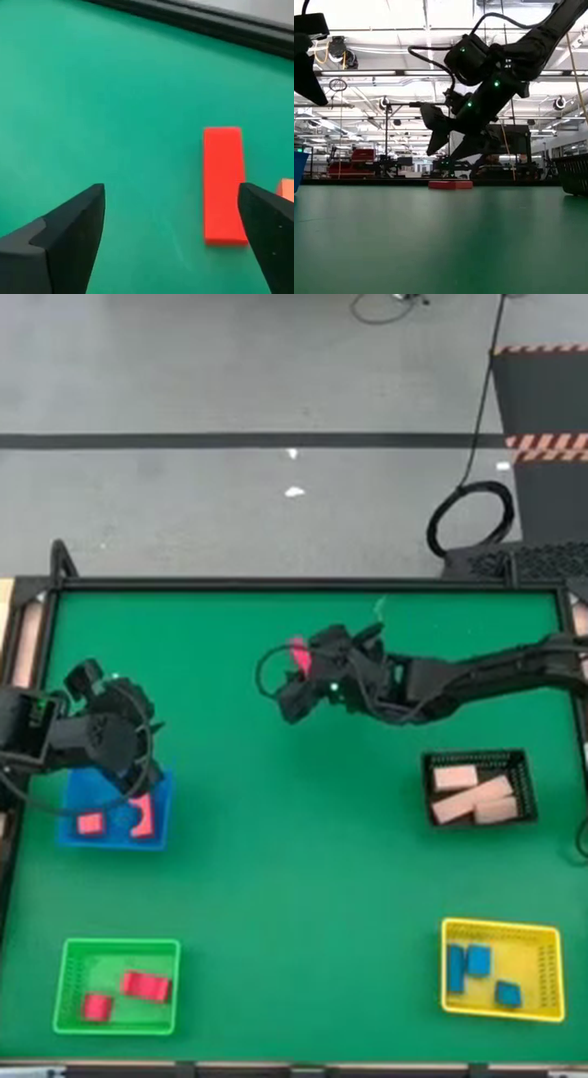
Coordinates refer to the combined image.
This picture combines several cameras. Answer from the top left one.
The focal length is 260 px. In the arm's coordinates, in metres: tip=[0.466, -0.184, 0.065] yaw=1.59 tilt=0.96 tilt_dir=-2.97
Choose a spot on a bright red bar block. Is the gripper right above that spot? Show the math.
Bright red bar block: pixel (223, 184)
Spot straight below the gripper: (185, 239)
Gap right in the picture ≈ 0.028 m
Gap up in the picture ≈ 0.028 m
Picture right, in the arm's axes = (cos(yaw), sin(yaw)) = (cos(1.59), sin(1.59)) = (-0.019, 1.000)
Picture up, in the arm's axes = (-sin(yaw), cos(yaw)) = (-1.000, -0.019)
Move = gap right × picture right + gap up × picture up = 0.028 × (-0.019, 1.000) + 0.028 × (-1.000, -0.019) = (-0.029, 0.027) m
Target = tip + move = (0.466, -0.184) + (-0.029, 0.027) = (0.437, -0.157) m
Length of the move = √((-0.029)² + 0.027²) = 0.040 m
Lined up (within 0.02 m)? 0.040 ≥ 0.02, so no
